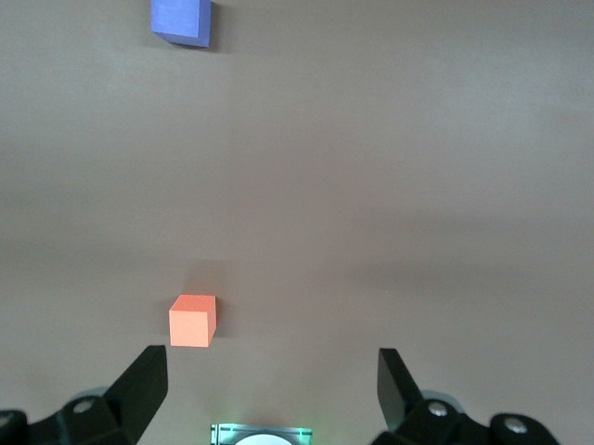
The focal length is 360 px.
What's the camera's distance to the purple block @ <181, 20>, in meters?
Somewhere near 0.448 meters.
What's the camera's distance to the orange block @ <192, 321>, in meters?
Somewhere near 0.560 meters.
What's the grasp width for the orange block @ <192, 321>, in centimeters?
7.5 centimeters, roughly.
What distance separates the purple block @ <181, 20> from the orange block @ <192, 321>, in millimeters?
Around 423 millimeters.
